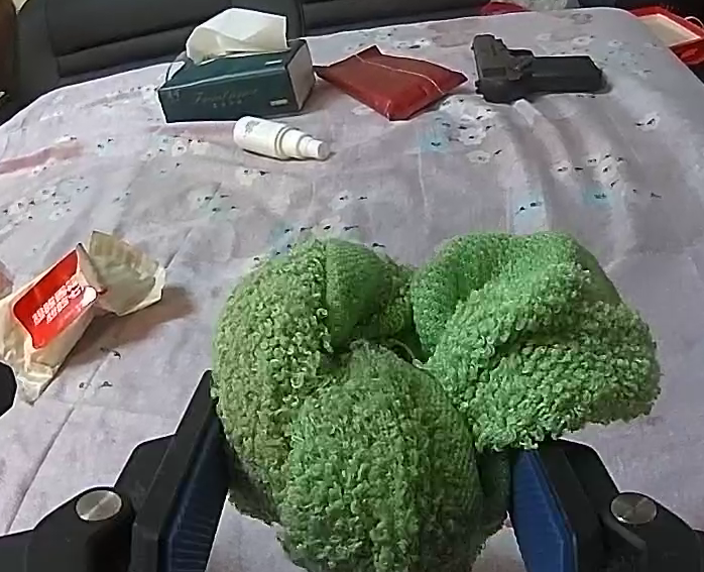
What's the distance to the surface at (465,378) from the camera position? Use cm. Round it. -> It's about 10 cm away.
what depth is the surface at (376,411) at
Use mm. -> Around 94 mm.
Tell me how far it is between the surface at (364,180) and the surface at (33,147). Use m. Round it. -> It comes to 0.47 m.
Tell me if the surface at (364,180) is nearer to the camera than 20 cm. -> No
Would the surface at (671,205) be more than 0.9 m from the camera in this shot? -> No
